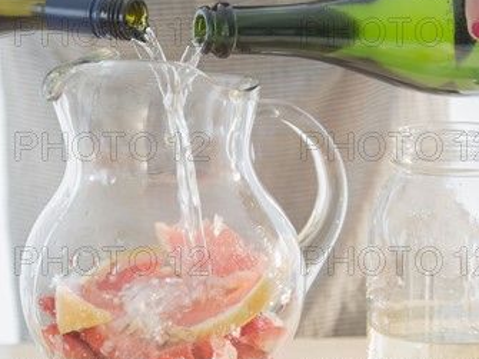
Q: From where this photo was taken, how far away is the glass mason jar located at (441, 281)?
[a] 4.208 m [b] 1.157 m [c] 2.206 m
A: [b] 1.157 m
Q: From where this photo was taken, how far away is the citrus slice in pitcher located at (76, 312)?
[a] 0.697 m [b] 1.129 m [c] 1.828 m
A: [b] 1.129 m
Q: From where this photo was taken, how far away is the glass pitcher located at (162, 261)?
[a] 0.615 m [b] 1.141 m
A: [b] 1.141 m
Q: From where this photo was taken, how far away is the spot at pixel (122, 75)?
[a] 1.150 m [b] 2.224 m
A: [a] 1.150 m
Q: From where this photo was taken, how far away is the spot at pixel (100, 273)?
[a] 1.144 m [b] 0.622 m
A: [a] 1.144 m
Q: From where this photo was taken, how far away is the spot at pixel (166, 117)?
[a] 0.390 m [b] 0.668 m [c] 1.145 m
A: [c] 1.145 m
